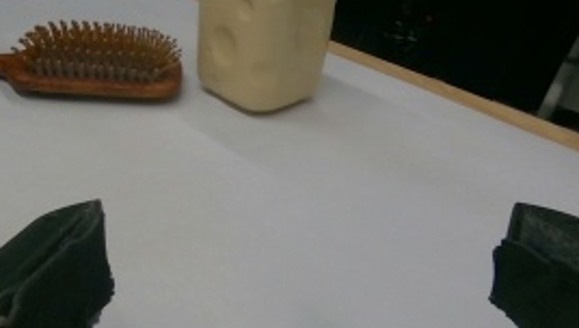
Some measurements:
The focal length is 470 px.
How far from the camera would you say the spot at pixel [372, 126] is (centimeters)? Maybe 38.3 centimetres.
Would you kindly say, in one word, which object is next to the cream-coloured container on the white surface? Hairbrush
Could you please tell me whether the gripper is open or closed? It is open
how much deeper in the frame is the spot at pixel [547, 126] than the brush at [24, 61]
In centimeters, please. Around 12.7 centimetres deeper.
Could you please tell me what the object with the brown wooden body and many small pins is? A hairbrush
Looking at this photo, would you say the spot at pixel [450, 55] is nearer to the camera than the spot at pixel [456, 281]? No
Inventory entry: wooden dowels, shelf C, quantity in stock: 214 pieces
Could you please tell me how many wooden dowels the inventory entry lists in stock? The inventory entry lists 214 pieces in stock.
